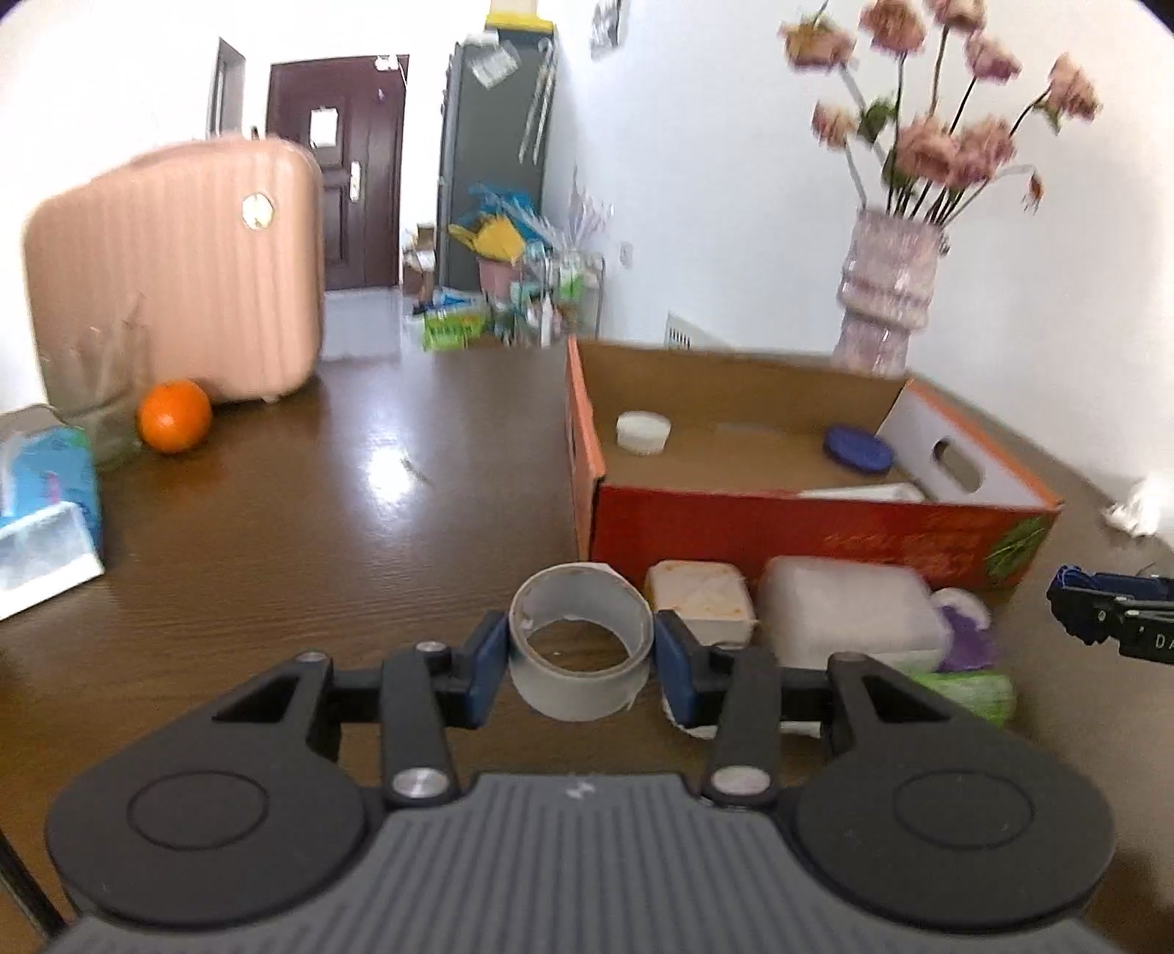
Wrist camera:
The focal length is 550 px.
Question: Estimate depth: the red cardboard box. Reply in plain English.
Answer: Looks like 257 millimetres.

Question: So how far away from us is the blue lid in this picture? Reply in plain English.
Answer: The depth is 440 millimetres.

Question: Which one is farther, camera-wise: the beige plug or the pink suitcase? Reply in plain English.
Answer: The pink suitcase, it's more distant.

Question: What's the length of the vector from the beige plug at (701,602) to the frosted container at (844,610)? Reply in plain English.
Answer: Straight line: 67 millimetres.

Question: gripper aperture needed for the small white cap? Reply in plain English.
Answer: 41 millimetres

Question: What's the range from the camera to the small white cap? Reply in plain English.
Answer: Estimated at 417 millimetres.

